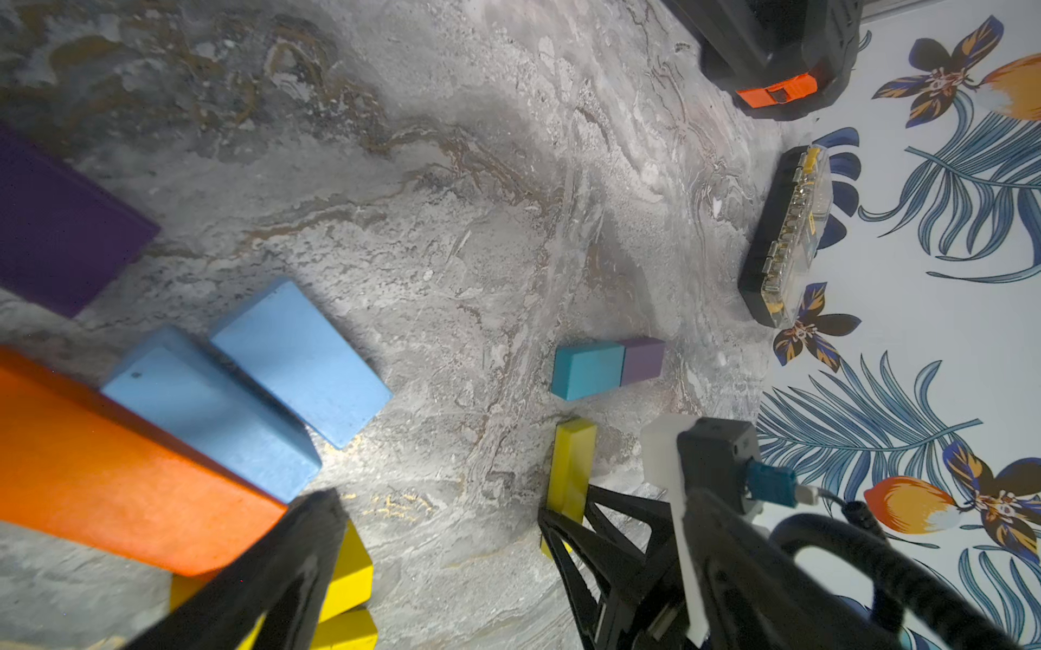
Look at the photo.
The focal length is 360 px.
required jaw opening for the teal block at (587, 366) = 3 centimeters.
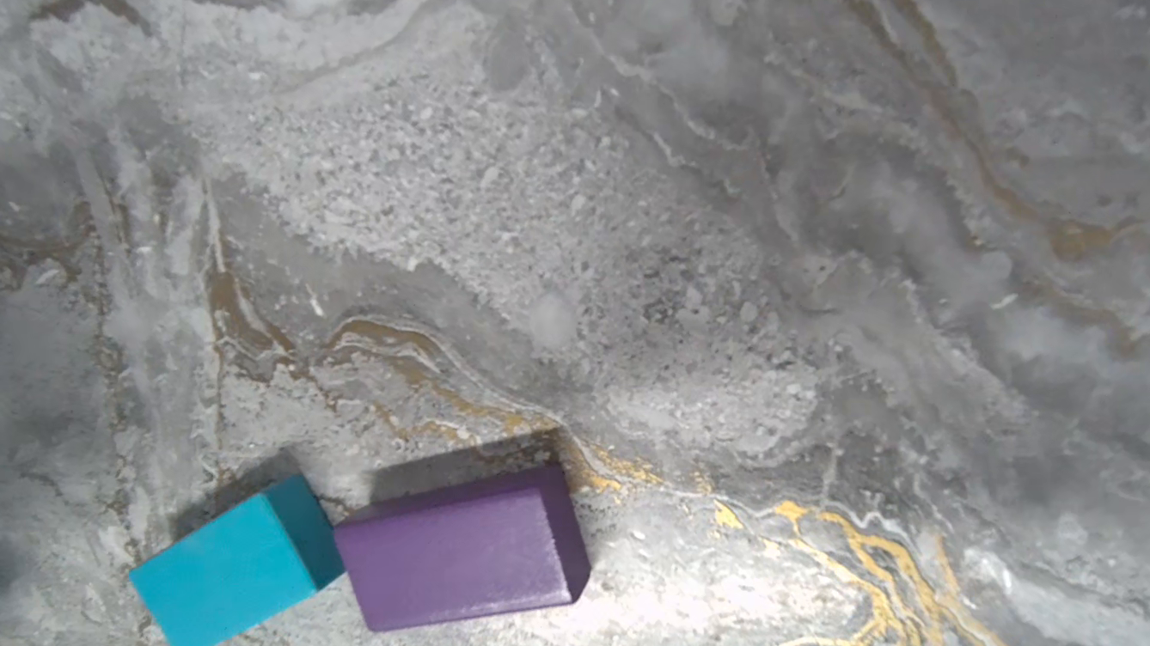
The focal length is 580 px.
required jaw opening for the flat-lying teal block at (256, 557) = 3 centimeters.
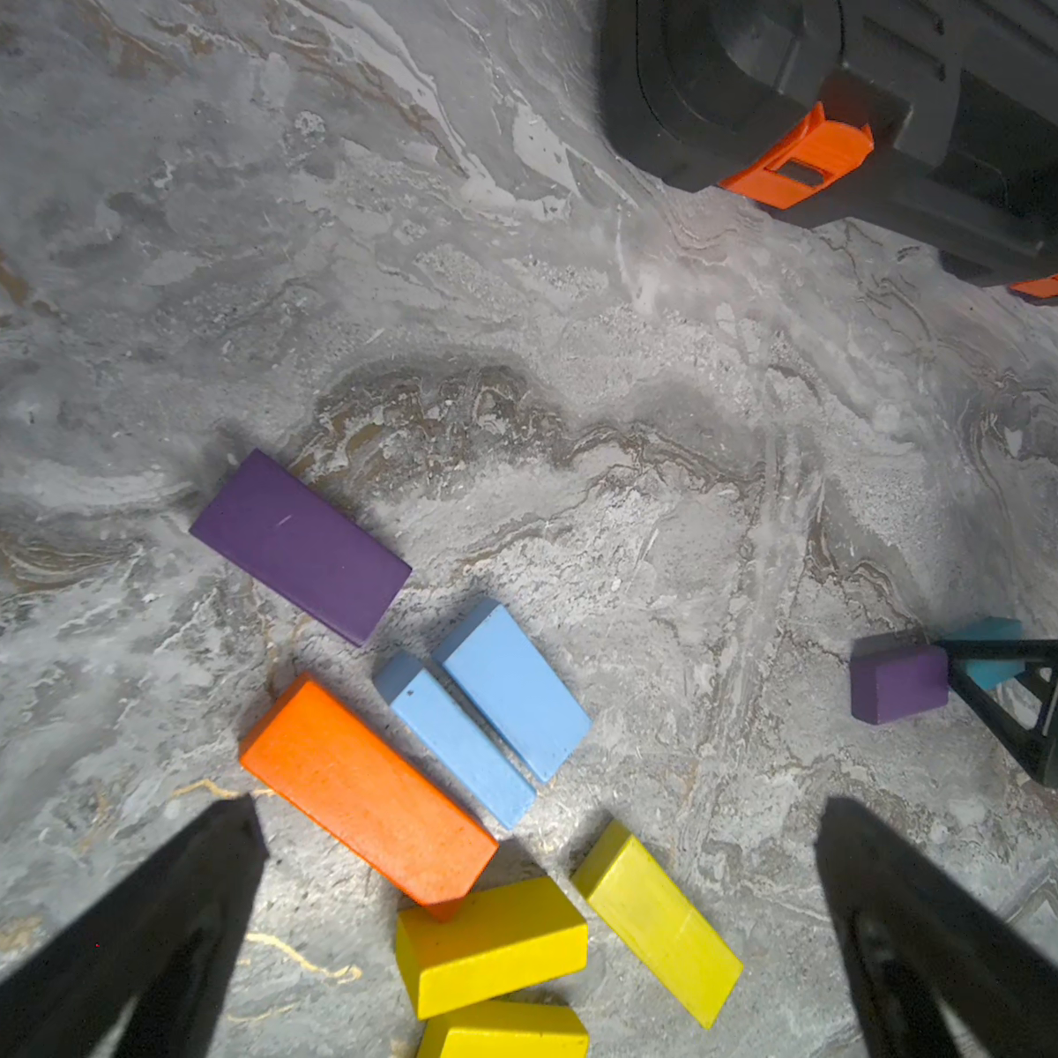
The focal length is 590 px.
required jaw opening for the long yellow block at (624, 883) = 3 centimeters.
